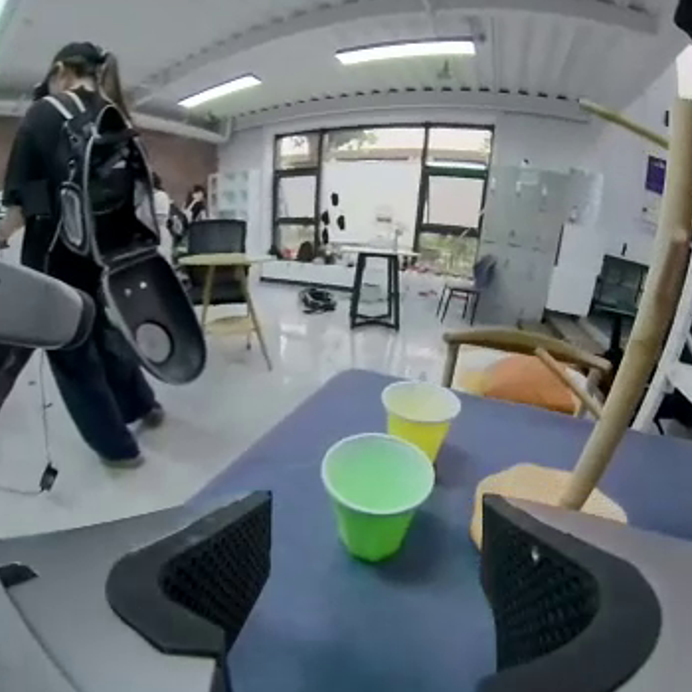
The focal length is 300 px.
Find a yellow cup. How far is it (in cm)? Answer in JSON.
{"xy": [422, 410], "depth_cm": 30.4}
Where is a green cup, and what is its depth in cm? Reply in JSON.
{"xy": [378, 477], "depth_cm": 21.7}
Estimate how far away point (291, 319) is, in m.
3.077
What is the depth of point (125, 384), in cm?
111.3
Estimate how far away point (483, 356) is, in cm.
161.4
